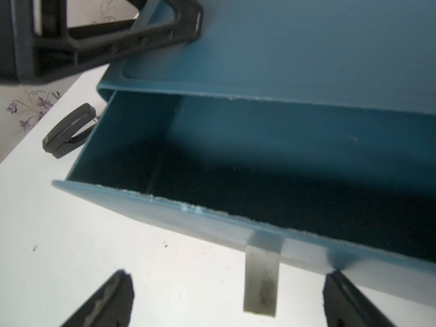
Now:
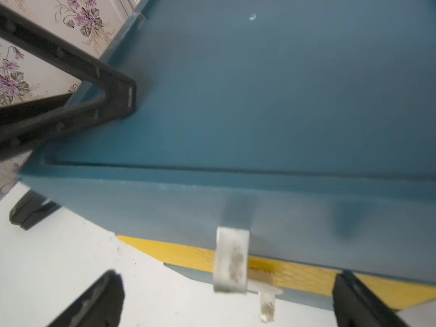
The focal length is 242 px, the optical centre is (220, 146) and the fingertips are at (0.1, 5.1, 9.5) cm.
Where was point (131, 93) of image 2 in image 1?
[199, 18]
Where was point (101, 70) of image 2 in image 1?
out of view
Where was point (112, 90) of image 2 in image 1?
[184, 13]
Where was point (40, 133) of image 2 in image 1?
[130, 45]
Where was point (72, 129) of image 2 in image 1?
[151, 45]
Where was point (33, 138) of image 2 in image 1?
[125, 48]
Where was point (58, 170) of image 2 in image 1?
[134, 86]
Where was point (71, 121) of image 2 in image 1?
[151, 38]
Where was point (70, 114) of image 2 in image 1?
[152, 31]
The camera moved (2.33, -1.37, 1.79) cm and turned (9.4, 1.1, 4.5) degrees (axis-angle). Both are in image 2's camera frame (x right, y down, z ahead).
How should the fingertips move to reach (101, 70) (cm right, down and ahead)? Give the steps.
In image 1: out of view, so can't triangulate
Depth ≈ 10.7 cm
Right of the camera ≈ -5.3 cm
Down from the camera ≈ -3.1 cm
From the fingertips = (right, down, depth) - fingertips = (-5.3, -3.1, 10.7) - (0.1, 5.1, 9.5) = (-5.4, -8.2, 1.2) cm
Between the fingers? no
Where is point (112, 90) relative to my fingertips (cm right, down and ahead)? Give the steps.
In image 1: (184, 13)
Lens distortion: small
Corrected for the turn = (184, 13) rotated by (-9.4, -1.1, -4.5) degrees = (174, 64)
Parallax in x = 174 - 112 = 62 px
Pixels from centre = 174 - 220 = -46 px
Depth = (focal length · move right - pixels from centre · move ahead) / parallax = (242 · 2.33 - (-46) · 1.79) / 62 = (563.86 - (-82.34)) / 62 = 646.2 / 62 = 10.4 cm
Right of the camera ≈ -4.7 cm
Down from the camera ≈ -2.2 cm
From the fingertips = (right, down, depth) - fingertips = (-4.7, -2.2, 10.4) - (0.1, 5.1, 9.5) = (-4.8, -7.3, 0.9) cm
Between the fingers? no
